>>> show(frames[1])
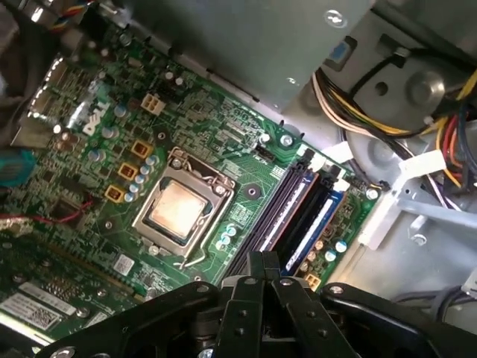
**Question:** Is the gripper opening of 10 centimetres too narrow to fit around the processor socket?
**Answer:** no

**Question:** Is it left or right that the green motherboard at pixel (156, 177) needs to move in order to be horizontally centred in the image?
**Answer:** right

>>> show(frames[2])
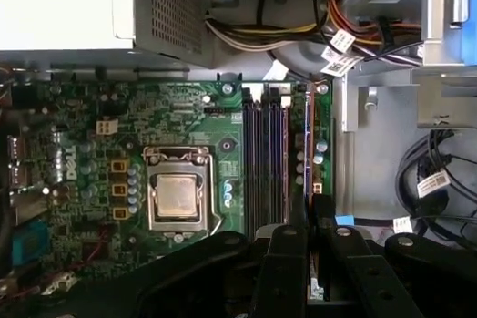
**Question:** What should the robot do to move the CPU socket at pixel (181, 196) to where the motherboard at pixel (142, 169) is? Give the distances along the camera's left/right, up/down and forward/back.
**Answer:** left 3.1 centimetres, then up 2.0 centimetres, then forward 0.3 centimetres

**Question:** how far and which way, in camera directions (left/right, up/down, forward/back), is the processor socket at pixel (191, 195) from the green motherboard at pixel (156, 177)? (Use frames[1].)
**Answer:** right 2.4 centimetres, then down 1.3 centimetres, then back 0.1 centimetres

